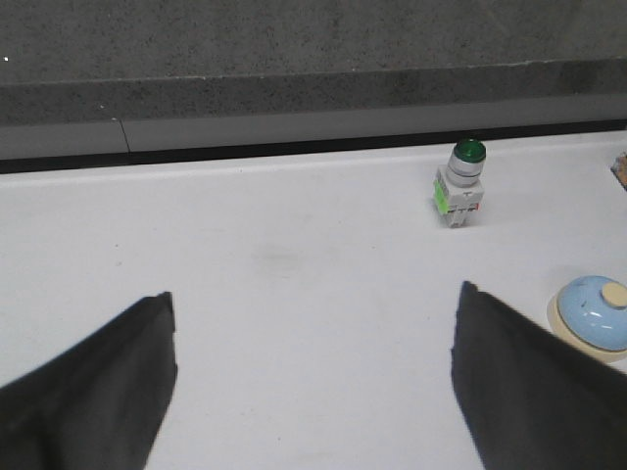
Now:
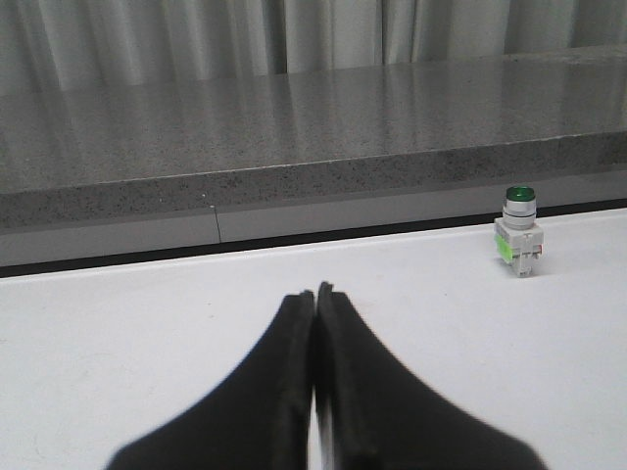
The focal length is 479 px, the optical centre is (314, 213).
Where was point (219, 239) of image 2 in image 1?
[128, 148]
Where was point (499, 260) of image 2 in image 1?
[433, 203]
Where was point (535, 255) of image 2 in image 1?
[471, 210]
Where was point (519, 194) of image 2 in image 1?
[468, 154]
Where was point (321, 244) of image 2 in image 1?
[249, 161]
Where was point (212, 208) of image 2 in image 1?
[114, 120]
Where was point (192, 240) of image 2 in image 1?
[94, 149]
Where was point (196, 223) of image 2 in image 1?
[97, 133]
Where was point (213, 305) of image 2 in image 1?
[121, 246]
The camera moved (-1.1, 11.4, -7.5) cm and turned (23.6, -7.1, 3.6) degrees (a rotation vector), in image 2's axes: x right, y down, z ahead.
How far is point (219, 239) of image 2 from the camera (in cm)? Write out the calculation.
In image 1: (128, 148)
Lens distortion: small
With the camera's turn undone = (128, 148) rotated by (-23.6, 7.1, -3.6) degrees = (192, 358)
Parallax in y = 358 - 239 = 119 px
Pixels from centre = 358 - 213 = 145 px
Depth = (focal length * move down - pixels from centre * move ahead) / parallax = (479 * 11.4 - 145 * (-7.5)) / 119 = (5460.6 - (-1087.5)) / 119 = 6548.1 / 119 = 55.0 cm
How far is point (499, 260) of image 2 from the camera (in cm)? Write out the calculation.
In image 1: (433, 203)
Lens distortion: small
With the camera's turn undone = (433, 203) rotated by (-23.6, 7.1, -3.6) degrees = (517, 404)
Parallax in y = 404 - 260 = 144 px
Pixels from centre = 404 - 213 = 191 px
Depth = (focal length * move down - pixels from centre * move ahead) / parallax = (479 * 11.4 - 191 * (-7.5)) / 144 = (5460.6 - (-1432.5)) / 144 = 6893.1 / 144 = 47.9 cm
